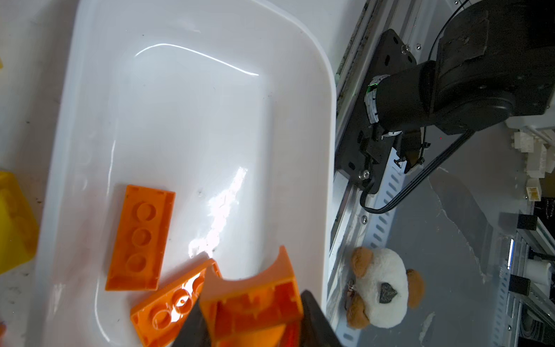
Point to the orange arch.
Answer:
(246, 289)

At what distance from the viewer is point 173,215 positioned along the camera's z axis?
179 mm

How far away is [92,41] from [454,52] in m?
0.254

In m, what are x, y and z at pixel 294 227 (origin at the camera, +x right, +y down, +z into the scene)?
(0.014, 0.042, 0.206)

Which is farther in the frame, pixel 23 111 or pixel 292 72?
pixel 292 72

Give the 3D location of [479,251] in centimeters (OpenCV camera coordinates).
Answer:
(34.2, 12.3, 44.8)

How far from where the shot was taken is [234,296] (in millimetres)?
76

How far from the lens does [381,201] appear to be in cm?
31.3

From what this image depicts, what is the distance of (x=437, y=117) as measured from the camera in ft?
0.751

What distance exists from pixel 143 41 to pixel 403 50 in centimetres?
32.1

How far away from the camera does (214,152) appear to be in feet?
0.648

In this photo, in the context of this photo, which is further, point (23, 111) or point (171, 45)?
point (171, 45)

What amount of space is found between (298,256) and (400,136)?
0.769 feet

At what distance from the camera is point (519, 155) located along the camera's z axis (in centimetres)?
56.3

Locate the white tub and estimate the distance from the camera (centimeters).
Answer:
[195, 106], 18.9 centimeters

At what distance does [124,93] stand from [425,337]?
1.484ft

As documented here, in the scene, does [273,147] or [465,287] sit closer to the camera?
[273,147]

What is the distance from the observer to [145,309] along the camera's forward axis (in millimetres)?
159

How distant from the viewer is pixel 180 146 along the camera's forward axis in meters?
0.183
